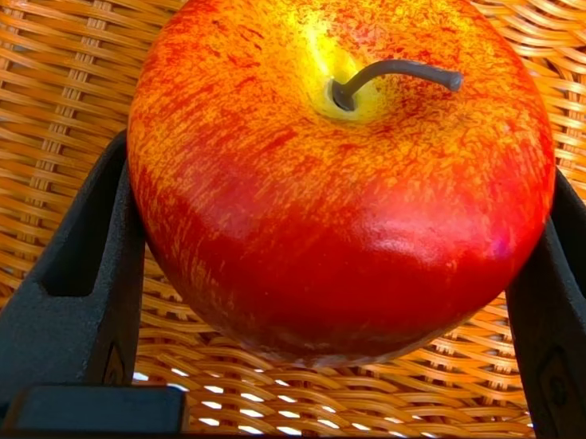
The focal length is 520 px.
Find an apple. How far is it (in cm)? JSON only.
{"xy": [346, 192], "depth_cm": 7.2}
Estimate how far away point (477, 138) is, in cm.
7.8
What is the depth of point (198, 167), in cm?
7.7
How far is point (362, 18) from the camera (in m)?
0.091
